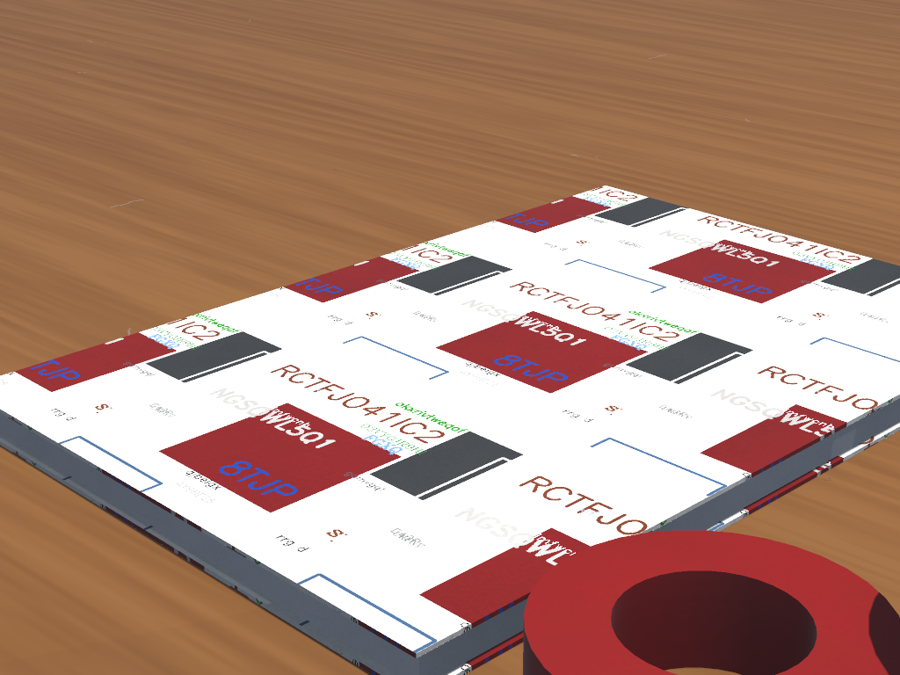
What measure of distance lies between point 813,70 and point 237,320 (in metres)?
0.372

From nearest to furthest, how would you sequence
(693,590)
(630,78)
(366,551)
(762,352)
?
(693,590) < (366,551) < (762,352) < (630,78)

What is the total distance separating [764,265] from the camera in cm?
43.5

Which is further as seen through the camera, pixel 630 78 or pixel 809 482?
pixel 630 78

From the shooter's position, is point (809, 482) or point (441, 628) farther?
point (809, 482)

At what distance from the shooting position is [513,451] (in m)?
0.332

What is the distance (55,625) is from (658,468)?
120 mm

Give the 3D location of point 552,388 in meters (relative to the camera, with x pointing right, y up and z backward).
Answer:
(0.023, -0.011, -0.361)

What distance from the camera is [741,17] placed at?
0.796 m

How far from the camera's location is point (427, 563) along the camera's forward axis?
0.951 ft

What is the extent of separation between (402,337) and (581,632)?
5.85 inches

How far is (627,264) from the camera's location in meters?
0.436

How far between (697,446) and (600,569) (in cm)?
7.2

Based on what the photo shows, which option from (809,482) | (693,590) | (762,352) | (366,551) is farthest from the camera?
(762,352)

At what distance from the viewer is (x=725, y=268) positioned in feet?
1.420

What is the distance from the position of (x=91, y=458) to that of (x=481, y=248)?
6.02 inches

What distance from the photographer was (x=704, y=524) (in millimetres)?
318

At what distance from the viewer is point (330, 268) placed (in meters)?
0.462

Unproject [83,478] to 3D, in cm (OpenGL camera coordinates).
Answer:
(-7.6, -2.9, -33.6)

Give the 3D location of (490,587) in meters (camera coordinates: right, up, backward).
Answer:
(0.007, -0.044, -0.282)

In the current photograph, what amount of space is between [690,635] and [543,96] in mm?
404

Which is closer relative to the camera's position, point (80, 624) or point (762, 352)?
point (80, 624)

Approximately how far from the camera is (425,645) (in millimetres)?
265
